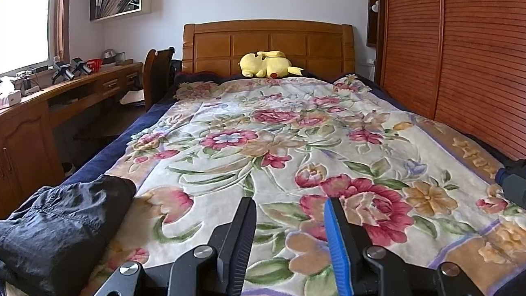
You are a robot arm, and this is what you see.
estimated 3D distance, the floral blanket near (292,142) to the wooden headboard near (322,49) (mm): 1197
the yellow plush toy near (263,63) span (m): 0.331
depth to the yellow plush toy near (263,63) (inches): 62.4
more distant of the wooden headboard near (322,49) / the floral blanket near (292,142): wooden headboard
